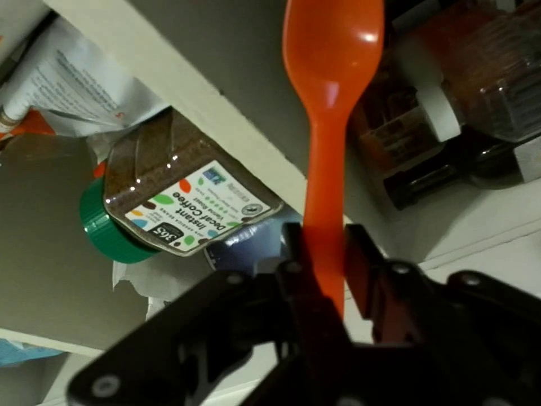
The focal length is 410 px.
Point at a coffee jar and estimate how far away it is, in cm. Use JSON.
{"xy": [187, 197], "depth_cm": 23.4}
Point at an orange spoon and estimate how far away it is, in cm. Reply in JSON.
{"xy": [333, 50], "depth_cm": 16.3}
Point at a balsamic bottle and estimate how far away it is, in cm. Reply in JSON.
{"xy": [490, 160], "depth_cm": 31.3}
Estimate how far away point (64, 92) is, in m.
0.216
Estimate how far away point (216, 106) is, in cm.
17.9
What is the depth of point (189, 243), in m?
0.269
